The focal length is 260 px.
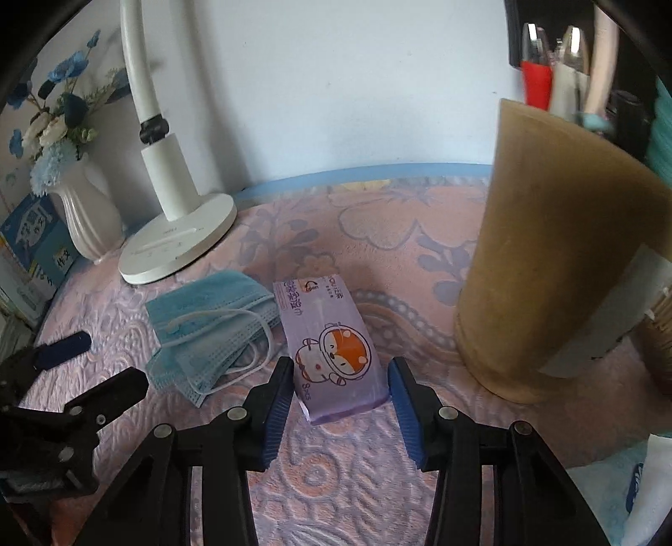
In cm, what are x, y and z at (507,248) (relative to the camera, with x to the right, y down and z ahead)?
(5.9, -1.7, 7.6)

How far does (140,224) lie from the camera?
1.084 feet

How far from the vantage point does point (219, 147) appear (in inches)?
10.96

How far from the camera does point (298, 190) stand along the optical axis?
0.930 ft

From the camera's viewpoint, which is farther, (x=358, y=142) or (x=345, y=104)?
(x=358, y=142)

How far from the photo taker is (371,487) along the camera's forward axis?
9.4 cm

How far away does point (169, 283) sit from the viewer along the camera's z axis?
201 millimetres

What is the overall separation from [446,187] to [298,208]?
16.1 centimetres

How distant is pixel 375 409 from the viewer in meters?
0.119

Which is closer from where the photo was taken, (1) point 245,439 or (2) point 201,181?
(1) point 245,439

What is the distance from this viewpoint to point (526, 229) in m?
0.063

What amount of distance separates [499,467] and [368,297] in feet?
0.404

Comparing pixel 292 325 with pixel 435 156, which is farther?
pixel 435 156

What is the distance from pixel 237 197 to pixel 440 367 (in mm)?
310

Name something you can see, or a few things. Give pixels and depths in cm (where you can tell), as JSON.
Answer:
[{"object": "tall brown cardboard tube", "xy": [558, 253], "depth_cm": 5.4}, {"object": "pink patterned cloth", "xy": [336, 483], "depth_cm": 9.7}, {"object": "white vase", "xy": [87, 219]}]

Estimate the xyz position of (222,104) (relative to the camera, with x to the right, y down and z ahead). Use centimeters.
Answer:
(-14.4, -23.9, 23.3)

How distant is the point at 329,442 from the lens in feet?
0.363
